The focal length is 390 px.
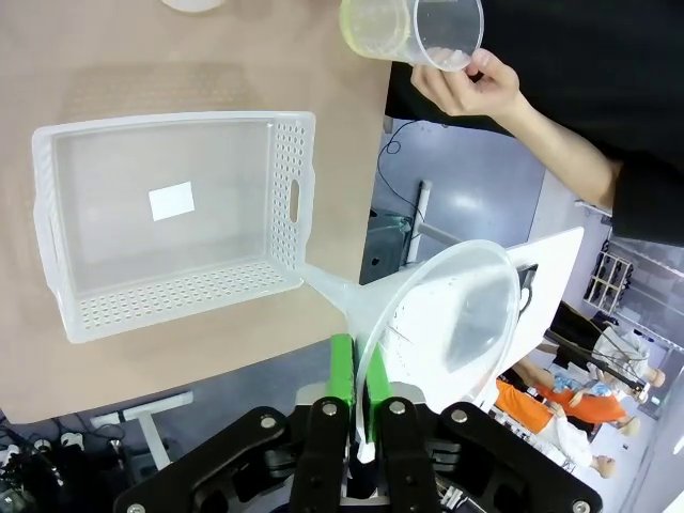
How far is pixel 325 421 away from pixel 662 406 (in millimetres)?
5881

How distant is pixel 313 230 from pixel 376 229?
2.657 ft

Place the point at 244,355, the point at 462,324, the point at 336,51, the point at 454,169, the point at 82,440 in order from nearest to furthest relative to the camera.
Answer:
1. the point at 462,324
2. the point at 336,51
3. the point at 244,355
4. the point at 82,440
5. the point at 454,169

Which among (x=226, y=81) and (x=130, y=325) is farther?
(x=226, y=81)

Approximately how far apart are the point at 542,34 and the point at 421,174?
1769 mm

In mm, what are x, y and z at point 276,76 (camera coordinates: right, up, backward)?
(-82, 223, -426)

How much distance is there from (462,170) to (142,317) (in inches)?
88.83

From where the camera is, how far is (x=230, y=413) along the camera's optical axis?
1.70 metres

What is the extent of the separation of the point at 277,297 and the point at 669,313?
17.145 ft

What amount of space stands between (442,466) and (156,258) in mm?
417

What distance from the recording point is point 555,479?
0.236 ft

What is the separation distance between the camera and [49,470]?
3.272 feet

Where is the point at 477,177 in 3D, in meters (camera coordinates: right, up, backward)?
(0.887, 0.564, -2.456)

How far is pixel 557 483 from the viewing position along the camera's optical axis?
7.0cm

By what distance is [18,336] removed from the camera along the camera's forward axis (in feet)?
1.10

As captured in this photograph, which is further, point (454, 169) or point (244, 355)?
point (454, 169)

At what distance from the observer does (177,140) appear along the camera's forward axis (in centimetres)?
38.7

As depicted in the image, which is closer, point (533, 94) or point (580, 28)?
point (580, 28)

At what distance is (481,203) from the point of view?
260.6 centimetres

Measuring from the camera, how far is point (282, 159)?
455mm

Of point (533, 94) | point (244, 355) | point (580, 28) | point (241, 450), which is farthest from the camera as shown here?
point (244, 355)

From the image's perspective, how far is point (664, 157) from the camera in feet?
1.14

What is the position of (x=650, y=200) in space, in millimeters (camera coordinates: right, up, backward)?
(378, 76, -370)
